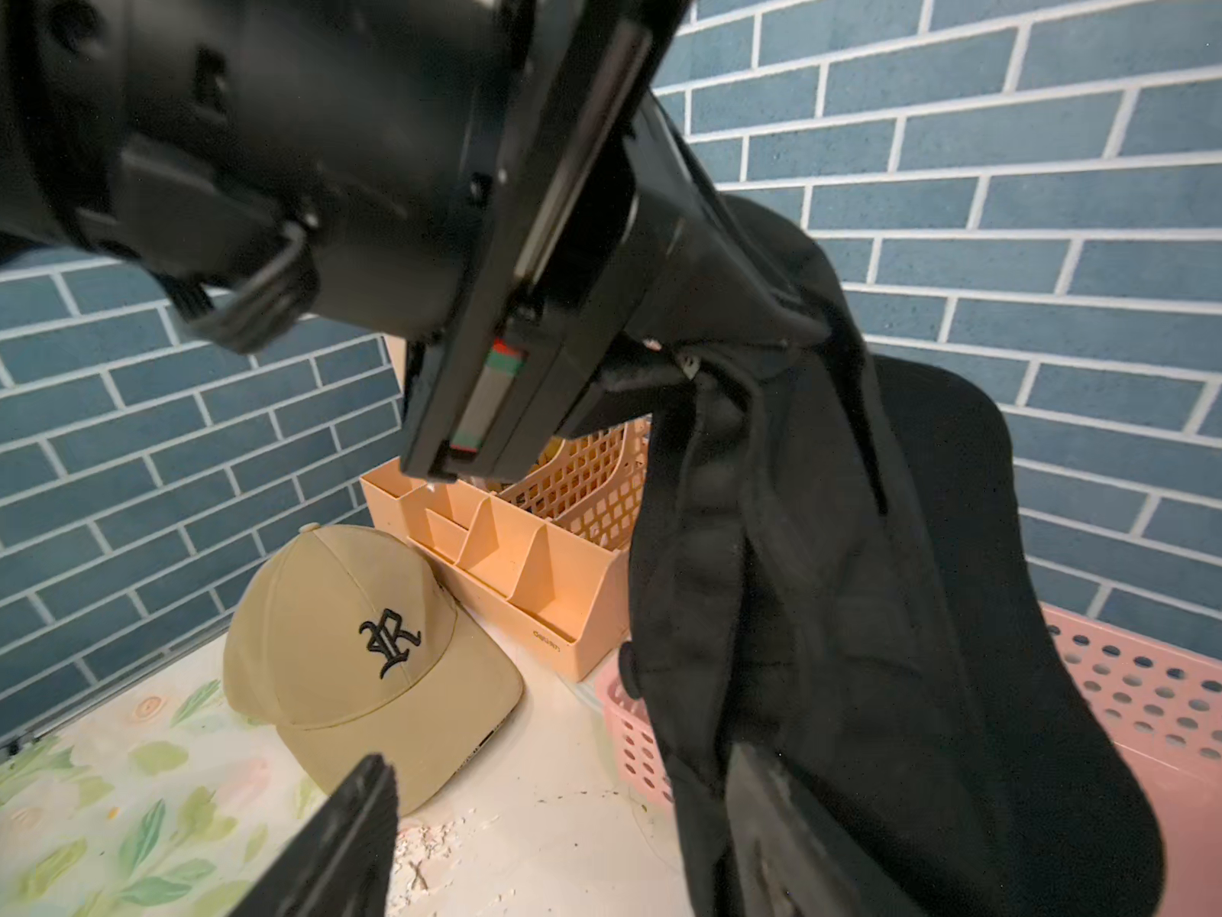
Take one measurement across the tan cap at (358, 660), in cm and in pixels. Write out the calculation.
Real size ≈ 22.2 cm
Opposite edges: (259, 571), (467, 758)
Apparent size = √((467 − 259)² + (758 − 571)²) = 280 px
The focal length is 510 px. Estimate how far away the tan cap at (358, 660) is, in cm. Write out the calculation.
Distance from the camera = focal length × real size ÷ apparent size = 510 × 22.2 ÷ 280 = 40.4 cm
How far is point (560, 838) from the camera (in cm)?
34.7
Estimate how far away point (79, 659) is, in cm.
52.8
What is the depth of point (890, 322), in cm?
45.7
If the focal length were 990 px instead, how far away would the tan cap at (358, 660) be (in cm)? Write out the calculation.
Distance from the camera = focal length × real size ÷ apparent size = 990 × 22.2 ÷ 280 = 78.5 cm
